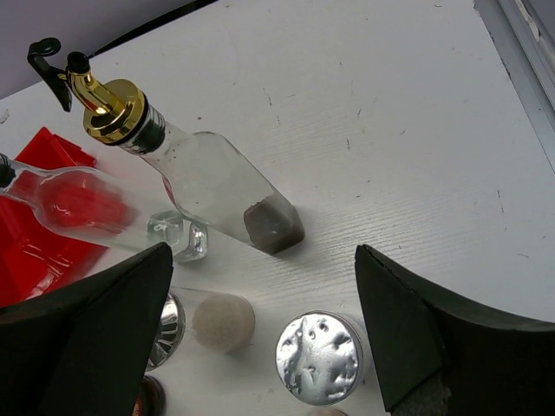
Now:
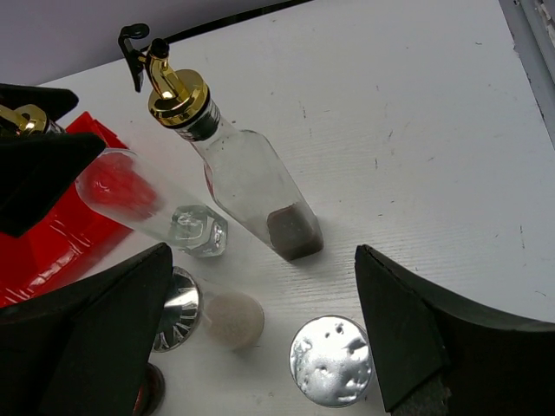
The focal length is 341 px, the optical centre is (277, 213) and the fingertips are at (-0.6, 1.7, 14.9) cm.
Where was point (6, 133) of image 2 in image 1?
out of view
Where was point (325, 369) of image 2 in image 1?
[313, 368]
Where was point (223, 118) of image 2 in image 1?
[170, 124]
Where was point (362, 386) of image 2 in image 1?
[350, 380]
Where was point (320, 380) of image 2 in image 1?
[308, 380]
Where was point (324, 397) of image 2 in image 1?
[315, 396]
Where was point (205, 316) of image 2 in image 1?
[188, 327]
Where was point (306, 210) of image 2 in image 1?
[280, 202]
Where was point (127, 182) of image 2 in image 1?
[89, 201]
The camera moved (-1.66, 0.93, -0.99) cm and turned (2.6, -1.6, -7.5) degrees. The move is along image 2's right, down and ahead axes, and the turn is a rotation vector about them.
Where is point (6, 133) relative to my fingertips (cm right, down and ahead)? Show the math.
Same point in image 1: out of view, so can't triangulate
Estimated depth ≈ 22.3 cm
Right of the camera ≈ -18.0 cm
Down from the camera ≈ -5.3 cm
Offset = (right, down, depth) - fingertips = (-18.0, -5.3, 22.3) - (-0.6, 1.7, 14.9) = (-17.4, -7.0, 7.4) cm
Between the fingers? no
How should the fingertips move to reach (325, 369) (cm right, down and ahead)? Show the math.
Same point in image 1: (313, 368)
Lens distortion: small
Without the rotation = (313, 368) rotated by (-2.6, 1.6, 7.5) degrees = (301, 392)
Disparity in x = 301 - 325 = -24 px
Pixels from centre = 301 - 277 = 24 px
Depth = (focal length · move right - pixels from centre · move ahead) / disparity = (341 · (-1.66) - 24 · (-0.99)) / (-24) = (-566.06 - (-23.76)) / (-24) = -542.3 / (-24) = 22.6 cm
Right of the camera ≈ 3.2 cm
Down from the camera ≈ 10.5 cm
Offset = (right, down, depth) - fingertips = (3.2, 10.5, 22.6) - (-0.6, 1.7, 14.9) = (3.8, 8.8, 7.7) cm
Between the fingers? no
